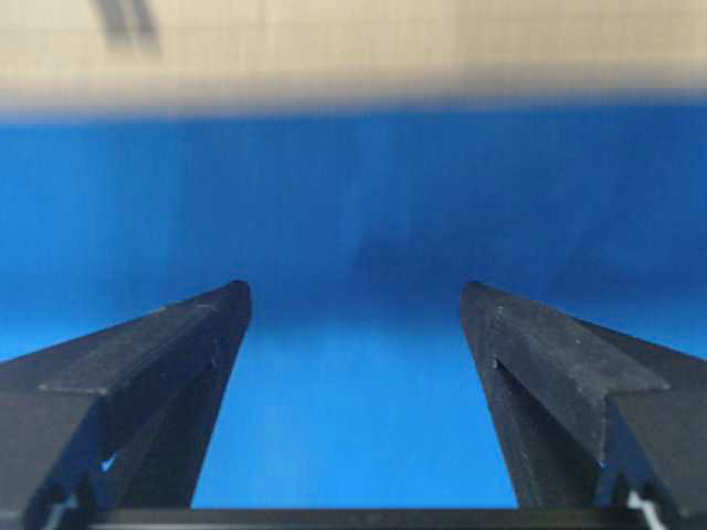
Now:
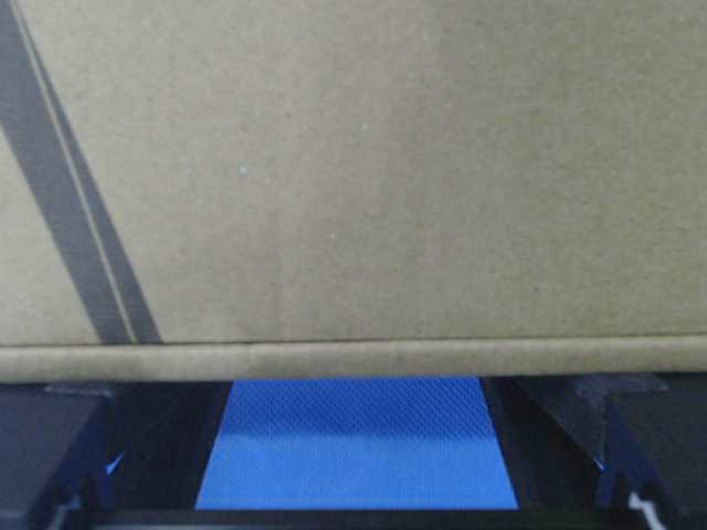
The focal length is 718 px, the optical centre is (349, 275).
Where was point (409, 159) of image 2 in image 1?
out of view
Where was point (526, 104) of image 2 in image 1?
out of view
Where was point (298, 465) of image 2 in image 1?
[309, 349]
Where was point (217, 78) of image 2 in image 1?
out of view
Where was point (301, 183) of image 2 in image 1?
out of view
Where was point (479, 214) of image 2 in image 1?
out of view
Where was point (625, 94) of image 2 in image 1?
out of view
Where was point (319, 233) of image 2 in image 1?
out of view
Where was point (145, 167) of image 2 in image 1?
out of view
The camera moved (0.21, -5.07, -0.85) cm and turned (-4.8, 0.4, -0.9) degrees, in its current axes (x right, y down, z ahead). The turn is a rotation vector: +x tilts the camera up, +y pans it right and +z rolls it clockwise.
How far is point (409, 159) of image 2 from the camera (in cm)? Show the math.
In image 1: out of view, so can't triangulate
Estimated depth ≈ 8.1 cm
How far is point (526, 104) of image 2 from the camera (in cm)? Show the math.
In image 1: out of view, so can't triangulate
Estimated depth ≈ 7.8 cm
